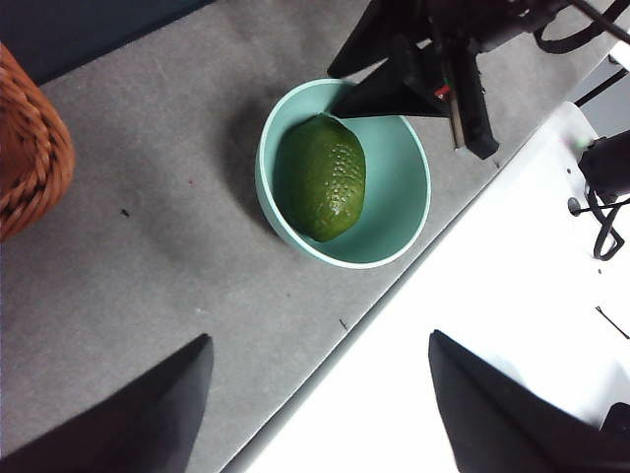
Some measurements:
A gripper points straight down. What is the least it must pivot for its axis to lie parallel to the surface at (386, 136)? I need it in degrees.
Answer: 17
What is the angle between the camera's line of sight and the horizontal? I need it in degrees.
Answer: 62
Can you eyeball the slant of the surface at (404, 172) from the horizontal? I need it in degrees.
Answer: 70
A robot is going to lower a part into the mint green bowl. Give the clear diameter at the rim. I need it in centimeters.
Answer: 11.3
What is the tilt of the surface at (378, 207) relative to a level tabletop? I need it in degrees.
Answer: 64
